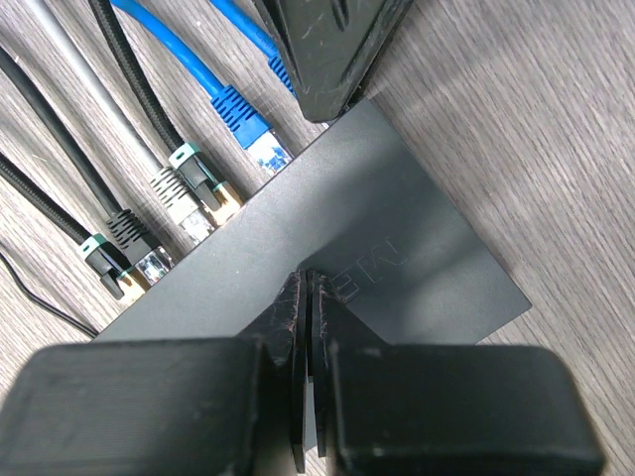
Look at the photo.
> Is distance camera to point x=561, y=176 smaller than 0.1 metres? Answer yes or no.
no
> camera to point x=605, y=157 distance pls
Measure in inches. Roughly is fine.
6 inches
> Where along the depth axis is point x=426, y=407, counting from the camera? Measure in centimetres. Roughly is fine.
3 centimetres
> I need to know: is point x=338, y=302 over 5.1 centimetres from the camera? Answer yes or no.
yes
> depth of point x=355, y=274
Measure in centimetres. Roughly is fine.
15 centimetres
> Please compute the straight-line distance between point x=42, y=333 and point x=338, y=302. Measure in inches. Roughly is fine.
7 inches
